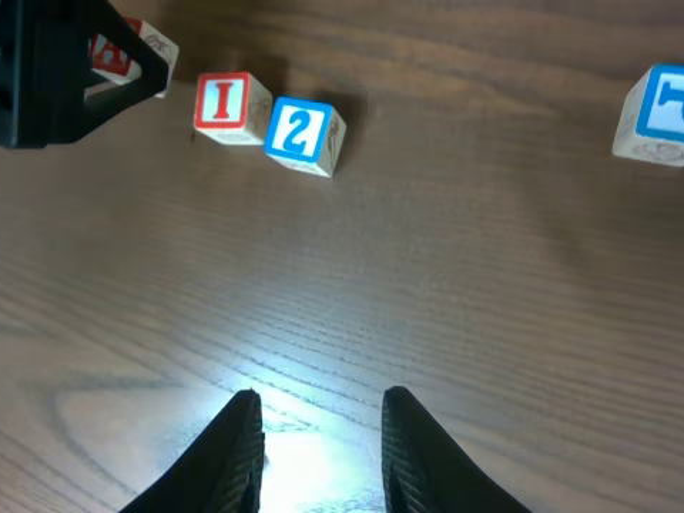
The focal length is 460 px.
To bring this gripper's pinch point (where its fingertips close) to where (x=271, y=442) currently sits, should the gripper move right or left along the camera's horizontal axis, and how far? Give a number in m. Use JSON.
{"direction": "left", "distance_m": 0.033}

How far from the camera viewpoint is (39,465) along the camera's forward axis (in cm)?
28.7

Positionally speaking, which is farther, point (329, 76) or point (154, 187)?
point (154, 187)

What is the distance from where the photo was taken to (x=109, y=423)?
0.276 metres

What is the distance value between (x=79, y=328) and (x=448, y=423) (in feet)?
0.753

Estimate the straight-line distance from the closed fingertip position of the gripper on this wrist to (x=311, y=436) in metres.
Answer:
0.162

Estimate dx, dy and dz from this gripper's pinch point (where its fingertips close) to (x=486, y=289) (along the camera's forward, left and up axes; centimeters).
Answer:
(13.2, -7.5, 1.8)

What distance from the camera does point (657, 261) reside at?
210 millimetres

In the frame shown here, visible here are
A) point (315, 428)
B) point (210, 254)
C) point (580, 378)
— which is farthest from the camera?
point (210, 254)

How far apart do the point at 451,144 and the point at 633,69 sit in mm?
86

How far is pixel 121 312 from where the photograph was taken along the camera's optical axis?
278mm

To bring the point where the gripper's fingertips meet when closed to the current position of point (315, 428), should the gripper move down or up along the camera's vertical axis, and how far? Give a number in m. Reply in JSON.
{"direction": "down", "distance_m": 0.056}

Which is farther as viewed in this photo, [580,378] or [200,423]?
[200,423]

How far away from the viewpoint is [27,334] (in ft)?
0.969

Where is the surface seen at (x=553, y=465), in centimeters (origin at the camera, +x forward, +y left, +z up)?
(21.5, -9.6, -9.5)

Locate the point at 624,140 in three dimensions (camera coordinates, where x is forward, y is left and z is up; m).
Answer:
(0.200, -0.119, 0.049)

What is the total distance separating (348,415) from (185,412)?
0.097 meters

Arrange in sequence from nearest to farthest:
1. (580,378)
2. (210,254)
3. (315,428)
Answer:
(580,378) → (315,428) → (210,254)

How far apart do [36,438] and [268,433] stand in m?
0.165

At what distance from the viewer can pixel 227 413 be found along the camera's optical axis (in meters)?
0.079

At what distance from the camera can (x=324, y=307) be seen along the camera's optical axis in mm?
246

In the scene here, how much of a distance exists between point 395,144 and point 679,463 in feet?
0.625

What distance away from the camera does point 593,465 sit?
0.694 feet

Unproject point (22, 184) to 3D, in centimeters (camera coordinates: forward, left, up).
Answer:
(30.4, 22.0, 5.0)

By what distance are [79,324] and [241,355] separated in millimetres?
116

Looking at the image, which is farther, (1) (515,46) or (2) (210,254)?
(2) (210,254)

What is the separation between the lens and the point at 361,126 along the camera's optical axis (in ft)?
0.809
